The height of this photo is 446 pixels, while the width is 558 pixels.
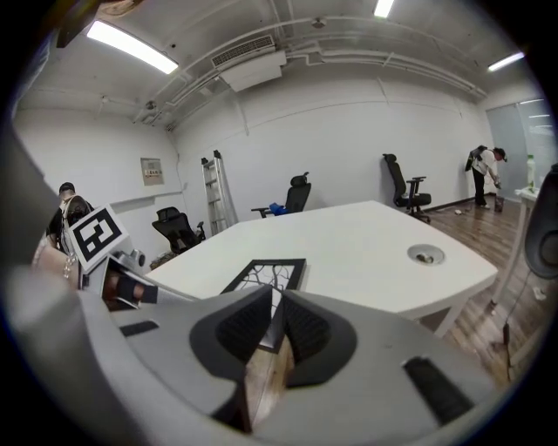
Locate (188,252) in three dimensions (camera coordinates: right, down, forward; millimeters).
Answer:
(-381, 133, 486)

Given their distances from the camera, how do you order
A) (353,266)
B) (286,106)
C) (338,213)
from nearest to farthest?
(353,266), (338,213), (286,106)

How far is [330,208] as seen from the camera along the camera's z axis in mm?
638

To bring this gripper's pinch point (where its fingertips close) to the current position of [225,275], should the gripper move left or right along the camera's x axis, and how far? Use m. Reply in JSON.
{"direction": "left", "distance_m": 0.117}

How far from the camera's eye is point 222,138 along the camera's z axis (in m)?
2.217

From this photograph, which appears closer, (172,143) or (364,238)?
(364,238)

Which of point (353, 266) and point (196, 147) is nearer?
point (353, 266)

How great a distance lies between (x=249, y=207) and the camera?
2475 millimetres

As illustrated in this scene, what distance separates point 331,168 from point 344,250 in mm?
2147

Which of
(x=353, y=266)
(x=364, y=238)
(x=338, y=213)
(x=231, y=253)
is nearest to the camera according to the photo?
(x=353, y=266)

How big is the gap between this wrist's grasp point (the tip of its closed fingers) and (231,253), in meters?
0.324

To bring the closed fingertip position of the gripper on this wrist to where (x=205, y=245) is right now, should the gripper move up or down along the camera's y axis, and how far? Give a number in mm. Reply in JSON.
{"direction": "down", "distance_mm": 56}

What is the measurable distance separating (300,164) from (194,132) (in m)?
2.410

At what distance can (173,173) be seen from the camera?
2.392m

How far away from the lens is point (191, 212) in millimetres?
2709

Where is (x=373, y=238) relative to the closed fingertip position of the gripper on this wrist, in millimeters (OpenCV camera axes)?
(231, -12, 161)

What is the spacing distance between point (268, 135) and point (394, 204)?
2454mm

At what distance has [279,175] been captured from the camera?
223.0 centimetres

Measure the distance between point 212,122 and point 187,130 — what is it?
2.299 ft

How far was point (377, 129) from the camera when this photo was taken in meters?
1.670

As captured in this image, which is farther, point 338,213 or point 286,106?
point 286,106

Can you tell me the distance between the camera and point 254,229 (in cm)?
61.4

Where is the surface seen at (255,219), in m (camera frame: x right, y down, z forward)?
(-0.454, -0.036, 2.510)

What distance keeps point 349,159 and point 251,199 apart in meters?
1.881

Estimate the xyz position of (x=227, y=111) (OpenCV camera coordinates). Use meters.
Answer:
(-1.020, -2.173, 2.059)

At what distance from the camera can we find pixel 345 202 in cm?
212.1

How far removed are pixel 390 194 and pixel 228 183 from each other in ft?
9.937
